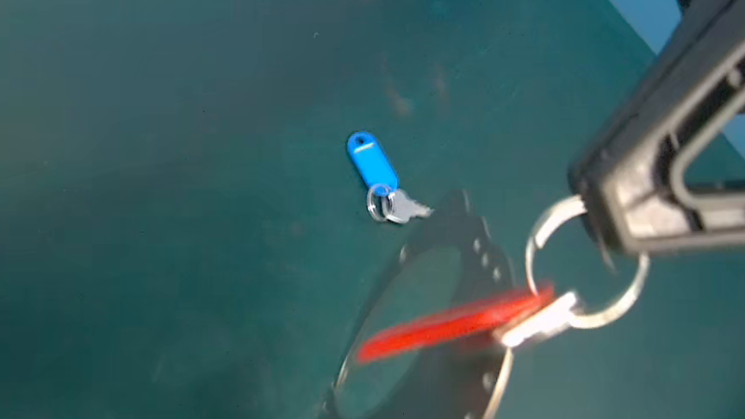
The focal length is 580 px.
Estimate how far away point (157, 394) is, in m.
0.284
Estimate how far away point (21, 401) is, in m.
0.263
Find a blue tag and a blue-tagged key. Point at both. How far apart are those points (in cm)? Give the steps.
Blue tag: pixel (366, 151), depth ≈ 39.2 cm
Blue-tagged key: pixel (388, 204), depth ≈ 38.2 cm
Difference across the image ≈ 3.6 cm
Depth difference = 39.2 - 38.2 = 1.0 cm
Total distance = √(difference across the image² + depth difference²) = √(3.6² + 1.0²) = 3.7 cm
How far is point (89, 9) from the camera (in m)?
0.372
